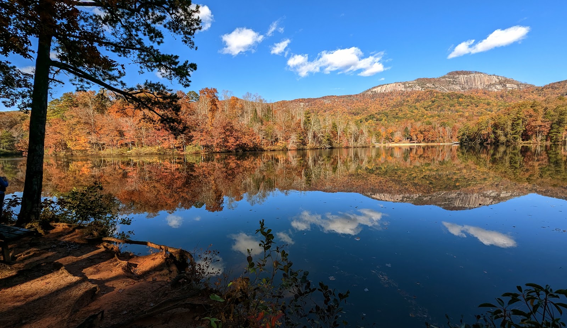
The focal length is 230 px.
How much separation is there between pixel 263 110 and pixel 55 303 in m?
77.2

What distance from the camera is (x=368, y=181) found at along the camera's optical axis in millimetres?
15219

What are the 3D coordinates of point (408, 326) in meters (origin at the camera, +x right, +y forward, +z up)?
(1.88, 3.45, -2.44)

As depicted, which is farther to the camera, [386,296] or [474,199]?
[474,199]

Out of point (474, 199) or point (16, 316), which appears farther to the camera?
point (474, 199)

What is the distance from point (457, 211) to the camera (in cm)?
878

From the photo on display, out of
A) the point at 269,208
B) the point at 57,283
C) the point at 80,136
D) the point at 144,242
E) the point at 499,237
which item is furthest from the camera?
the point at 80,136

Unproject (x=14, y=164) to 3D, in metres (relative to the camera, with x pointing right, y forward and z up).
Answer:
(-34.81, 29.61, -0.05)

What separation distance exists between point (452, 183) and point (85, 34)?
17541 millimetres

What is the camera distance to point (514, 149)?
42688 mm

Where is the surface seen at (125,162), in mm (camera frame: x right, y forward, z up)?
(-20322, 29531, 183)

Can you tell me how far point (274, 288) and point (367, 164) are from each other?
77.9 feet

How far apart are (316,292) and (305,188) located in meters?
9.66

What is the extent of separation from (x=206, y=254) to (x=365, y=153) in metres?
45.2

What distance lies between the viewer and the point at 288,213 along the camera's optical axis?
30.2 feet

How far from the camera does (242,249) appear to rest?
597cm

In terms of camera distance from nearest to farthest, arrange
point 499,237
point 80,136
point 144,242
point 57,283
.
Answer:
point 57,283 → point 144,242 → point 499,237 → point 80,136

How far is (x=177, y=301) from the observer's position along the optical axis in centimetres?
314

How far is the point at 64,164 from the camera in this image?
1092 inches

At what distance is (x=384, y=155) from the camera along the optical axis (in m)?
38.8

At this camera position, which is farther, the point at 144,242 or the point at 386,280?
the point at 144,242

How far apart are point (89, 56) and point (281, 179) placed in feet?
40.6

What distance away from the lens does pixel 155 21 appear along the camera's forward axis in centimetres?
705
